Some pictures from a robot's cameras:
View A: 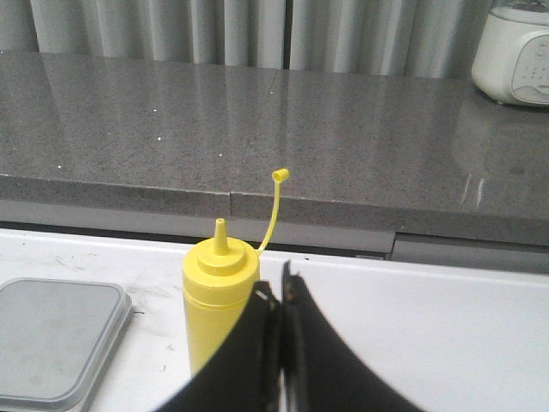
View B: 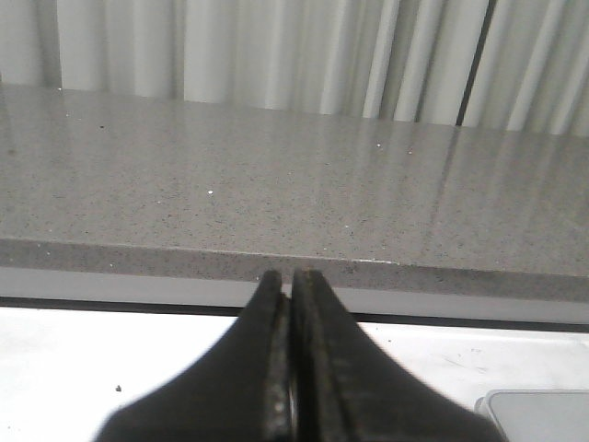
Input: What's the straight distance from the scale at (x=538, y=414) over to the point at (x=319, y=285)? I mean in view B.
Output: 43.7 cm
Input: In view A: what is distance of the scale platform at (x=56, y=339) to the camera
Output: 41.3 cm
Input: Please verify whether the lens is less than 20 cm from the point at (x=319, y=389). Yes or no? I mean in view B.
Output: yes
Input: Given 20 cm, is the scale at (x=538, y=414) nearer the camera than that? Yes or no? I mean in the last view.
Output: no
